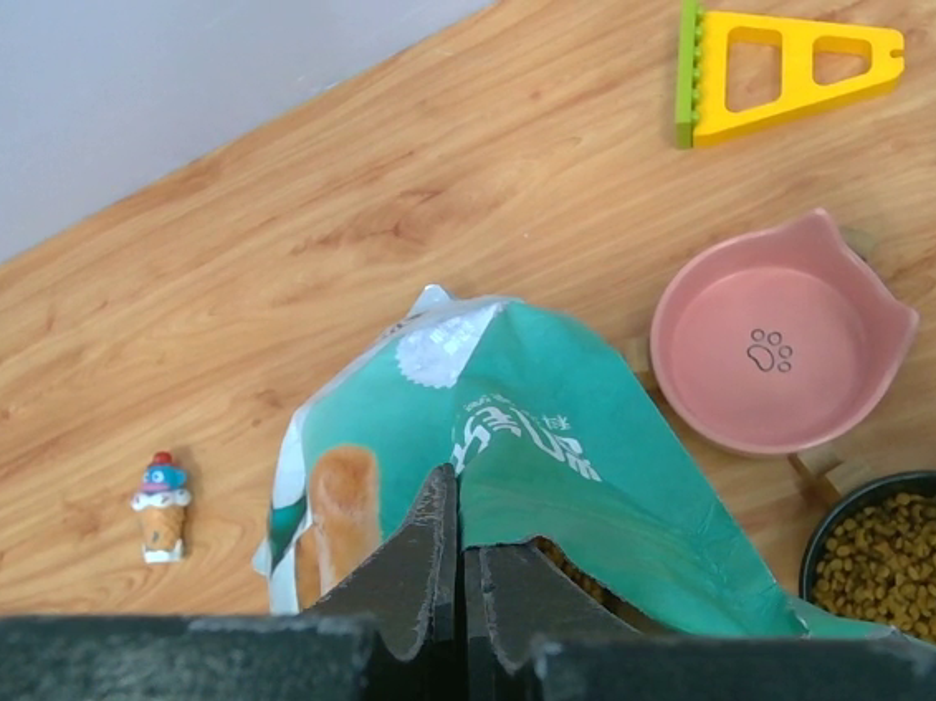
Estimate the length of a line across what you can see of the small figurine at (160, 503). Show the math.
Real span ≈ 7.9 cm
Opposite edges: (153, 563), (167, 453)
Span in the image = sqrt((167 - 153)^2 + (563 - 453)^2) = 111 px
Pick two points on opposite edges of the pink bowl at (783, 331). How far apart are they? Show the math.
Real span ≈ 12.5 cm
Opposite edges: (699, 254), (853, 425)
Span in the image = sqrt((853 - 699)^2 + (425 - 254)^2) = 230 px
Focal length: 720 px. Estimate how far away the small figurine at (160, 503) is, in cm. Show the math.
Distance = focal length * real span / span in the image = 720 * 7.9 / 111 = 51.2 cm
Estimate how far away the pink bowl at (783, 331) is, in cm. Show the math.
Distance = focal length * real span / span in the image = 720 * 12.5 / 230 = 39.1 cm
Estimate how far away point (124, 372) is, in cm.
58.7
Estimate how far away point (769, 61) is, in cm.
47.6
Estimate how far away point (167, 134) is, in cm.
58.4
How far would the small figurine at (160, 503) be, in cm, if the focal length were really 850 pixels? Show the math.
Distance = focal length * real span / span in the image = 850 * 7.9 / 111 = 60.5 cm
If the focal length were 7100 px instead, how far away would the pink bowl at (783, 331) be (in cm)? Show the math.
Distance = focal length * real span / span in the image = 7100 * 12.5 / 230 = 385.9 cm
